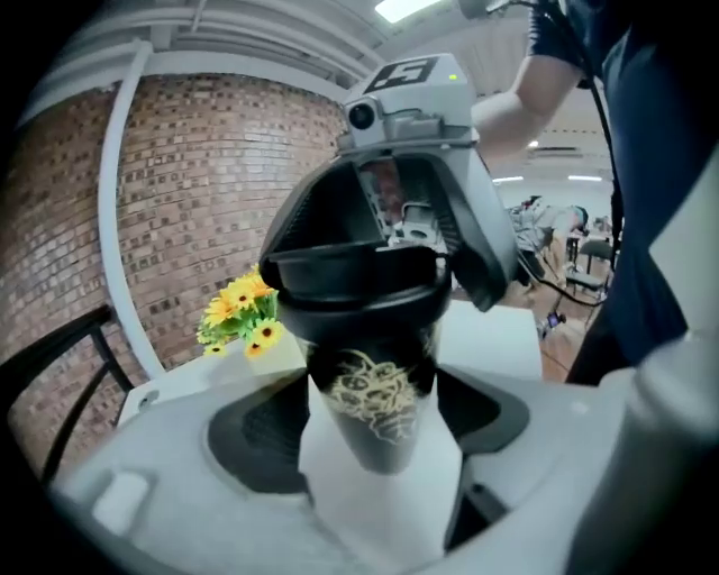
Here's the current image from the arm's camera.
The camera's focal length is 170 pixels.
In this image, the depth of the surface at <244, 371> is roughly 26.1 cm.
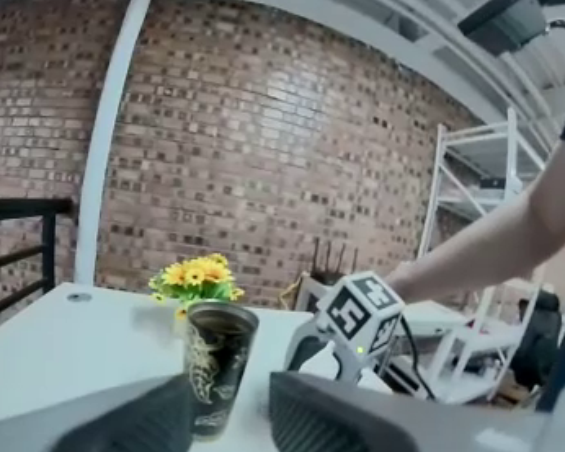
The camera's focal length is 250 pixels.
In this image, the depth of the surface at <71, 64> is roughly 88.0 cm.
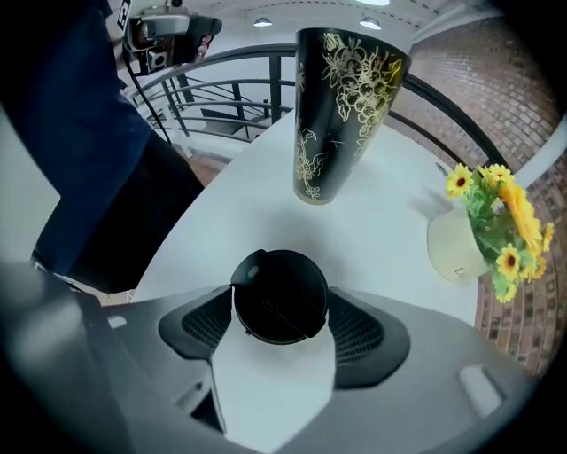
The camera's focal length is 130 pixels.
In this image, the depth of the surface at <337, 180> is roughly 14.2 cm.
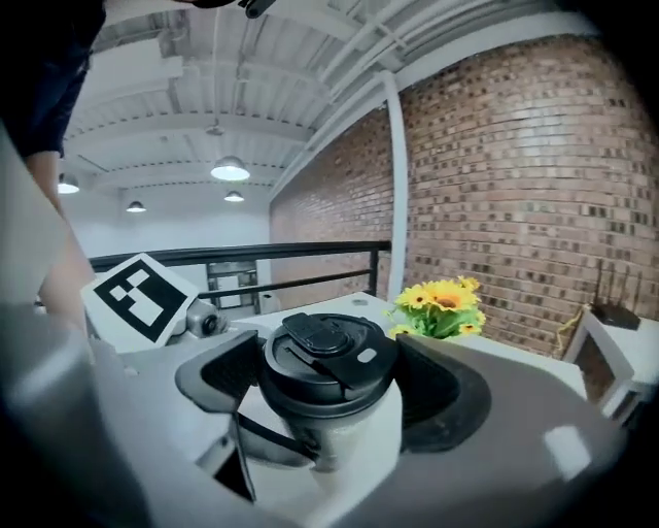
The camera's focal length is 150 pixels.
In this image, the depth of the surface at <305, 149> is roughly 209.4 cm.
